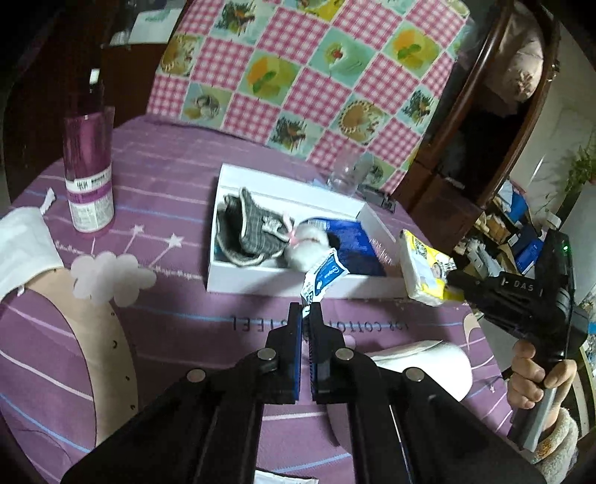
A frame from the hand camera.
camera proximity the box at 261,287 vs the surface at 161,360	surface at 161,360
measured depth of the grey checked cloth at 250,231 (centimeters)	18.3
farther one between the small blue-and-white sachet at 325,277 and the surface at 484,350	surface at 484,350
the blue packet at 354,246 z distance from camera (centimeters)	30.7
foreground pick, the surface at 305,72 vs the surface at 308,219	surface at 308,219
depth of the surface at 250,218 (centimeters)	19.2
nearer of the surface at 227,267 and the surface at 206,357	surface at 206,357
distance from the surface at 227,267 to the small blue-and-white sachet at 325,277 (centimeters)	8.4
